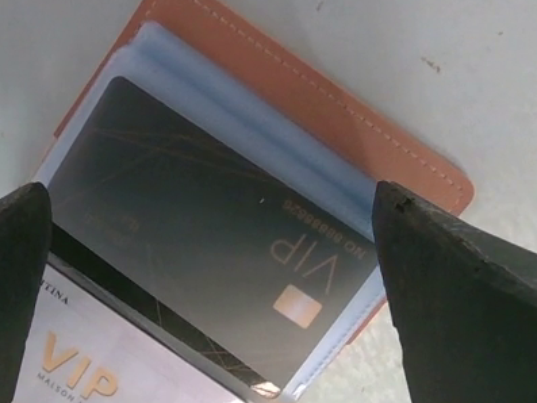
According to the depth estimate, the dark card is 0.156 m from the camera.
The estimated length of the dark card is 0.085 m.
